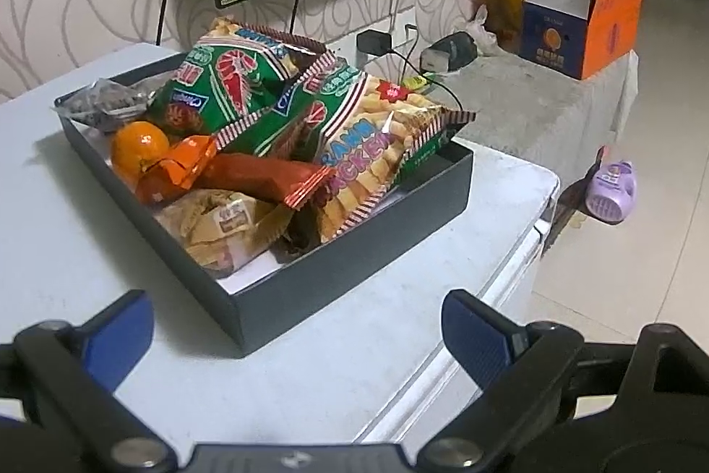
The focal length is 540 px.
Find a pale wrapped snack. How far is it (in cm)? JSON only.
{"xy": [218, 229], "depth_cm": 28.1}
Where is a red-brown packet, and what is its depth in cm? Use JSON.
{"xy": [269, 175], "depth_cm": 29.0}
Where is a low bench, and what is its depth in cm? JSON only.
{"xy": [543, 113], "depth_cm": 115.4}
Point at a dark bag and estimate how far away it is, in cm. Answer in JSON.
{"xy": [106, 103], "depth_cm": 37.5}
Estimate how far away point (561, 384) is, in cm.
7.8
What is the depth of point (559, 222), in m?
1.498
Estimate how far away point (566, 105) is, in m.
1.176
